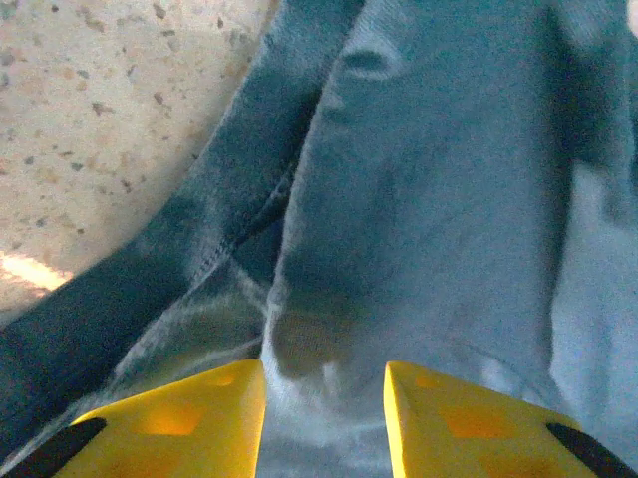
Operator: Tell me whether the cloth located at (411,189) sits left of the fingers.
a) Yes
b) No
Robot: b)
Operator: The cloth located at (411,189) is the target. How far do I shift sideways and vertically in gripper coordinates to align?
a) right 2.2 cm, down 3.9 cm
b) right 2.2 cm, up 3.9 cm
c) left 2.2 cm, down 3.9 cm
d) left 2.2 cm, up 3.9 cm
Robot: b)
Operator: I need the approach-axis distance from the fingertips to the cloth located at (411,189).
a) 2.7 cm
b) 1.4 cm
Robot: a)
